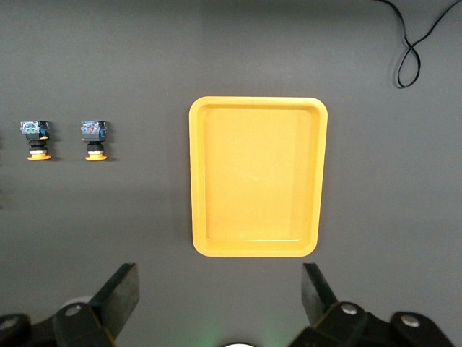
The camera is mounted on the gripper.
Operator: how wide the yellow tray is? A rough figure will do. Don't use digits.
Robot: Twenty-six centimetres.
